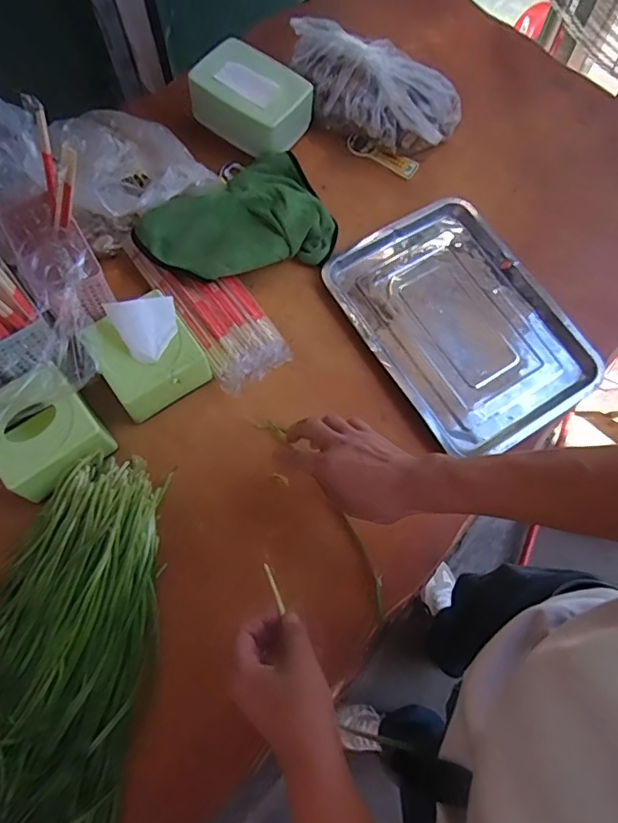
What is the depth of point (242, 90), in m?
0.746
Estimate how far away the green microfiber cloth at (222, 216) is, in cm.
73.1
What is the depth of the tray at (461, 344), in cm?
72.5
